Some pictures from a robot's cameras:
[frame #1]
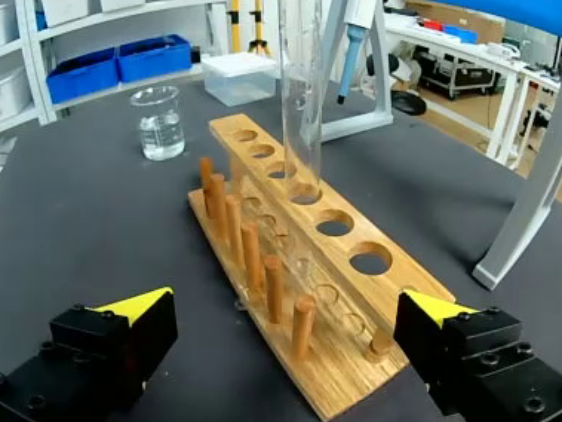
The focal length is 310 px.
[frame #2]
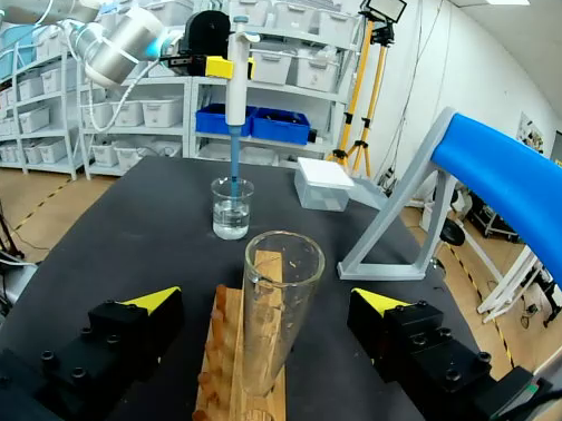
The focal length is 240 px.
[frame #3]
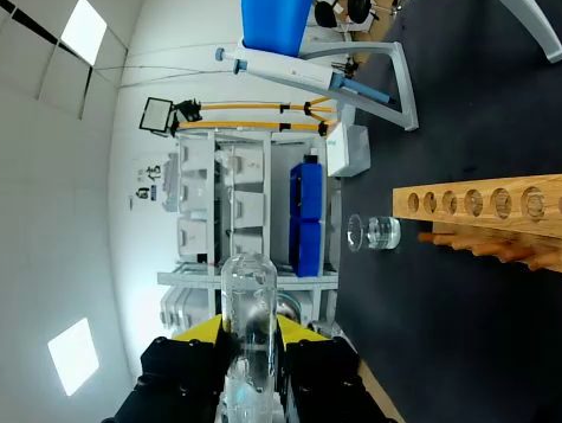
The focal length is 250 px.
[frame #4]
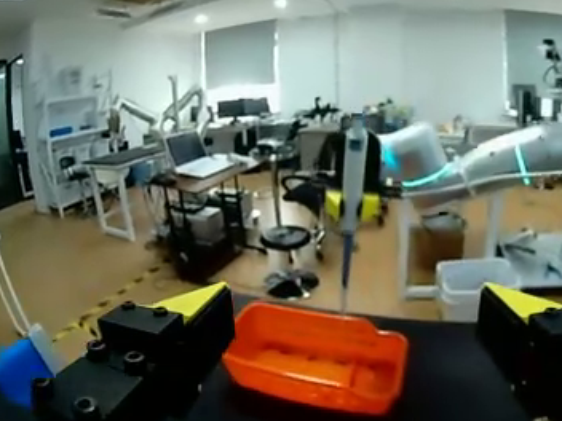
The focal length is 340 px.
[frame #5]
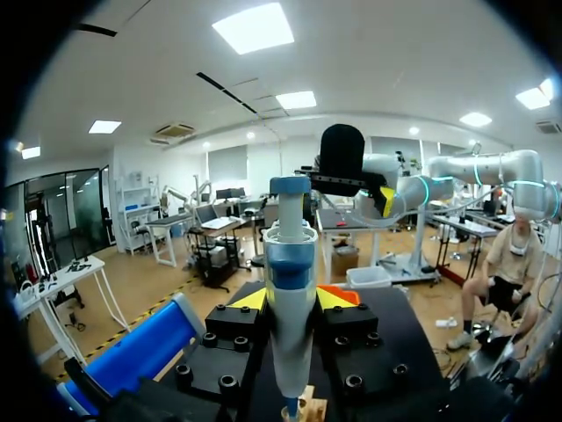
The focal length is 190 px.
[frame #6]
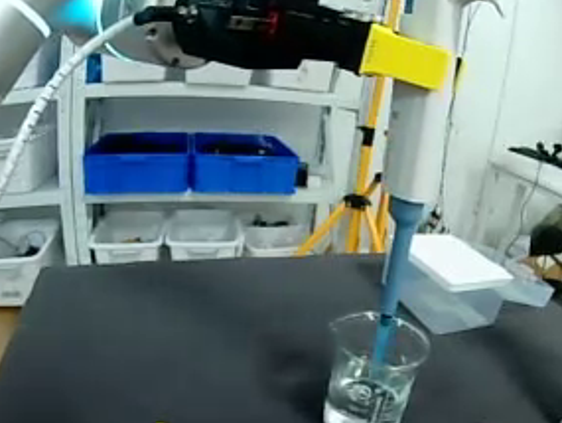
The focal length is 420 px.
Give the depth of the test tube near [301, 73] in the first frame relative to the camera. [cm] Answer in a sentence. The photo places the test tube near [301, 73] in the first frame at a depth of 14 cm.
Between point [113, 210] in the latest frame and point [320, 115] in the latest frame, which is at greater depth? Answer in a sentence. From the camera's viewpoint, the farther of point [113, 210] in the latest frame and point [320, 115] in the latest frame is point [320, 115] in the latest frame.
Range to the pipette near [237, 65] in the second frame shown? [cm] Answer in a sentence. The distance from the camera to the pipette near [237, 65] in the second frame shown is 24 cm.
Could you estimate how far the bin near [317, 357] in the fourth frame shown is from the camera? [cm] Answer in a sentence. The range from the camera to the bin near [317, 357] in the fourth frame shown is 59 cm.
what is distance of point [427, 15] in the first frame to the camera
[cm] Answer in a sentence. Point [427, 15] in the first frame lies at roughly 249 cm from the camera.
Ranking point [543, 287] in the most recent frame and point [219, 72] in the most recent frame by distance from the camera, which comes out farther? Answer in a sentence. Of the two, point [543, 287] in the most recent frame and point [219, 72] in the most recent frame, the farther is point [219, 72] in the most recent frame.
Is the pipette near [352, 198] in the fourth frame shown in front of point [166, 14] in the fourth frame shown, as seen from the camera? Yes.
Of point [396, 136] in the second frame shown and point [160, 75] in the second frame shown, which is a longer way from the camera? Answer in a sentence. In terms of distance to the camera, between point [396, 136] in the second frame shown and point [160, 75] in the second frame shown the larger belongs to point [396, 136] in the second frame shown.
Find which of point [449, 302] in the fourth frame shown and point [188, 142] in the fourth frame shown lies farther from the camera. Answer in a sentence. Depth comparison of point [449, 302] in the fourth frame shown and point [188, 142] in the fourth frame shown: the farther is point [188, 142] in the fourth frame shown.
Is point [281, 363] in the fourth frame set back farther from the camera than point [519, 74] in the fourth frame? No.
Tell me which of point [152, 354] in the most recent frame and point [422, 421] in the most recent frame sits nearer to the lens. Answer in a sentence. Depth-wise, of point [152, 354] in the most recent frame and point [422, 421] in the most recent frame, the nearer is point [422, 421] in the most recent frame.
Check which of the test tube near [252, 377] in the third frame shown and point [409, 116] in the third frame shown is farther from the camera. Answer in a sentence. Out of the test tube near [252, 377] in the third frame shown and point [409, 116] in the third frame shown, the one further from the camera is point [409, 116] in the third frame shown.
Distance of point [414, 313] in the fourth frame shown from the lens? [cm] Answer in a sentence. The z-distance from the camera to point [414, 313] in the fourth frame shown is 178 cm.
